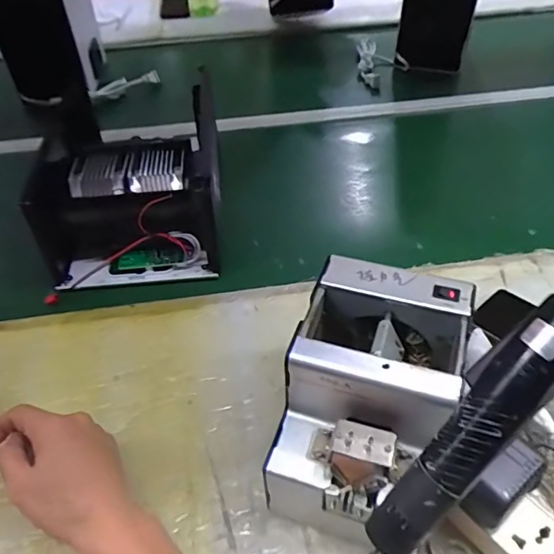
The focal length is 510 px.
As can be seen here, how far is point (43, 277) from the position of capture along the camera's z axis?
0.687 metres

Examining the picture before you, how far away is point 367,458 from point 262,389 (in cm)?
17.4

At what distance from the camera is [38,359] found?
54.3cm

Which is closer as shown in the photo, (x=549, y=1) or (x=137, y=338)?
(x=137, y=338)

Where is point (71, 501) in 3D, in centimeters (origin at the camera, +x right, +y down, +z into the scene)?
(-14.8, 16.1, 36.8)

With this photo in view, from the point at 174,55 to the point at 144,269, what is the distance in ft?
2.645

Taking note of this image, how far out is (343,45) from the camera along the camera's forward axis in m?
1.261

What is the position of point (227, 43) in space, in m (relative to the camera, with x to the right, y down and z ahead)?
(-0.121, -0.574, 1.259)

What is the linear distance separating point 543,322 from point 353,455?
0.155 meters

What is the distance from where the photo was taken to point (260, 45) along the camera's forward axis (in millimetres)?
1295

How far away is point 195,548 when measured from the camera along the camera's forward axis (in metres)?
0.411

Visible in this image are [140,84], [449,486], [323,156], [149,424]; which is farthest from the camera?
[140,84]

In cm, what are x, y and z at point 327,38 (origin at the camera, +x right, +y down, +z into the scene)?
(12.5, -58.7, 126.2)

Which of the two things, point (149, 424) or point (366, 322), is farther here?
point (149, 424)

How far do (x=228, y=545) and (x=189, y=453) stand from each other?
8.6cm

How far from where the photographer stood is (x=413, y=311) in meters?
0.415

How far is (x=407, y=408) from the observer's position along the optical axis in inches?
14.62

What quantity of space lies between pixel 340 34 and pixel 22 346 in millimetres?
1061

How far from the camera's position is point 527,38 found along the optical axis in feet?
3.942

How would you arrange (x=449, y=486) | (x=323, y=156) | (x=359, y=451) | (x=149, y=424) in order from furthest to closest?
(x=323, y=156)
(x=149, y=424)
(x=359, y=451)
(x=449, y=486)

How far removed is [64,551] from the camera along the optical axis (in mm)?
412

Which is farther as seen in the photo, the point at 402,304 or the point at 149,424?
the point at 149,424
